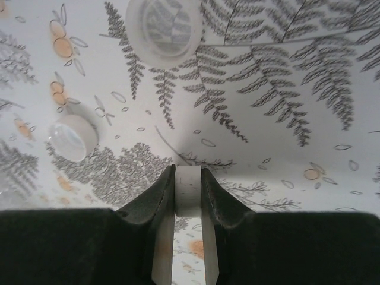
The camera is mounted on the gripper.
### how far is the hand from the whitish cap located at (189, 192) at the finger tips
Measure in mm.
22

